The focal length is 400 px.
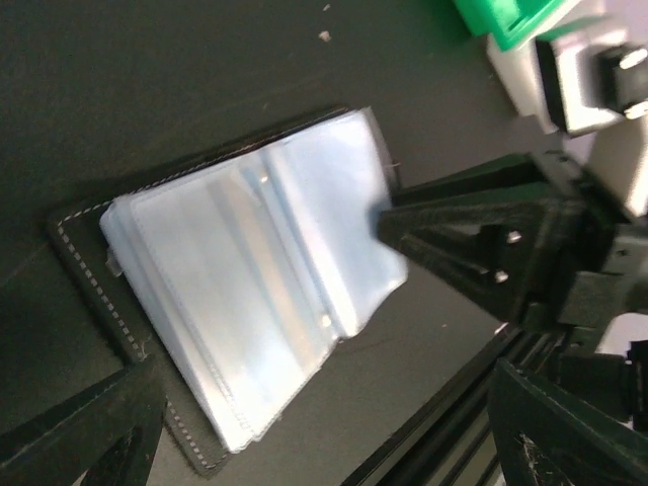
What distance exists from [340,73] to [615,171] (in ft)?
0.463

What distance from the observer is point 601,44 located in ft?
0.462

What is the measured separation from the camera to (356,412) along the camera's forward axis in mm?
203

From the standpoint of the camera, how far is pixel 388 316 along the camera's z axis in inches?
9.00

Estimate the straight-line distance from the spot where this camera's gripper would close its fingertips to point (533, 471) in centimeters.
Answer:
4.6

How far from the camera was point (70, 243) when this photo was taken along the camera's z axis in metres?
0.118

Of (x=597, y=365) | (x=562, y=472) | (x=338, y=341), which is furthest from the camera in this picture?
(x=597, y=365)

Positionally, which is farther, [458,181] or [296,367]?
[458,181]

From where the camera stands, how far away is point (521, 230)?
16.6 centimetres

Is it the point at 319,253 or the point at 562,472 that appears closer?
the point at 562,472

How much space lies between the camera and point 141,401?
8.4cm

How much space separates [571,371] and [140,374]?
0.418m

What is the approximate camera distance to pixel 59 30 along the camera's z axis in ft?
0.400

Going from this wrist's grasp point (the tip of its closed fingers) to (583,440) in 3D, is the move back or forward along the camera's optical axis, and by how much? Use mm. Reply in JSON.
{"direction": "back", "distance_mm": 35}

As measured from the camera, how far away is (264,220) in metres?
0.159

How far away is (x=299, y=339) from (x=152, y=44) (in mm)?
126

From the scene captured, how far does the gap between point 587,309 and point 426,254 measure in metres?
0.071

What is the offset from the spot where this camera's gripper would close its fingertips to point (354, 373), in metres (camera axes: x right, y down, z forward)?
(0.015, 0.032, 0.108)

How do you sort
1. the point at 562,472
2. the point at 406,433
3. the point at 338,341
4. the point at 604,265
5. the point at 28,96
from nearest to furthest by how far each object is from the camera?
the point at 562,472 < the point at 28,96 < the point at 604,265 < the point at 338,341 < the point at 406,433

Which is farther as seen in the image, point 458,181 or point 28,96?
point 458,181

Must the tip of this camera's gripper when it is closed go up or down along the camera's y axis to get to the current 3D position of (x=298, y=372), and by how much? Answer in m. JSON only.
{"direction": "down", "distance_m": 0.019}

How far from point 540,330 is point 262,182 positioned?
5.55 inches

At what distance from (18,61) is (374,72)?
0.600ft

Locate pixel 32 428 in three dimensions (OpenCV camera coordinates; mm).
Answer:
(-45, 28, 60)

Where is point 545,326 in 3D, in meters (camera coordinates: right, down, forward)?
(0.100, 0.036, 0.178)

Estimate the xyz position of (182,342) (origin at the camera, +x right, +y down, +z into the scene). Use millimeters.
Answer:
(-46, 31, 127)

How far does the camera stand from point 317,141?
18.0 centimetres
